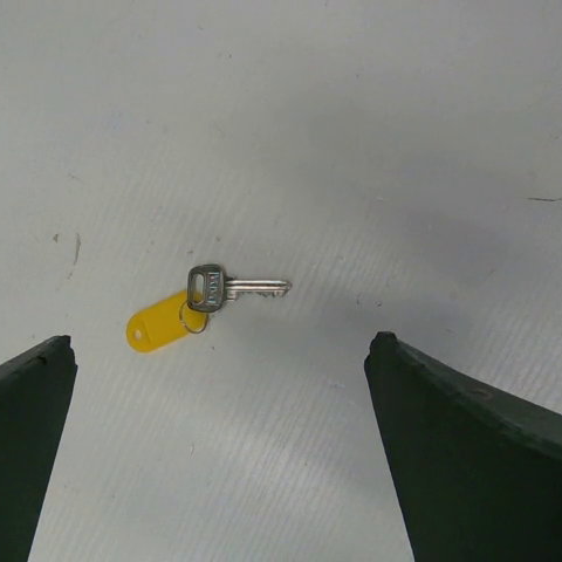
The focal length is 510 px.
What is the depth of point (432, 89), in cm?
22.4
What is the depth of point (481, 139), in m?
0.217
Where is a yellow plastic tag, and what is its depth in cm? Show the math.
Location: (166, 321)
Edge pixels: (157, 303), (172, 341)
Apparent size = √((172 - 157)² + (341 - 303)²) = 41 px
Physical size ≈ 2.2 cm
Distance = focal length × physical size / apparent size = 510 × 2.2 / 41 = 27.4 cm
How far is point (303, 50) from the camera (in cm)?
24.4
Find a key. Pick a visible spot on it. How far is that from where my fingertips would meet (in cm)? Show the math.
Where the fingertips would meet: pixel (220, 346), depth ≈ 14.9 cm
Key: pixel (211, 287), depth ≈ 25.7 cm
Ahead = object depth - fingertip depth = 25.7 - 14.9 = 10.8 cm
Right of the fingertips ≈ -0.5 cm
Down from the fingertips ≈ -1.7 cm
Total distance = √(ahead² + right² + down²) = √(10.8² + (-0.5)² + (-1.7)²) = 10.9 cm
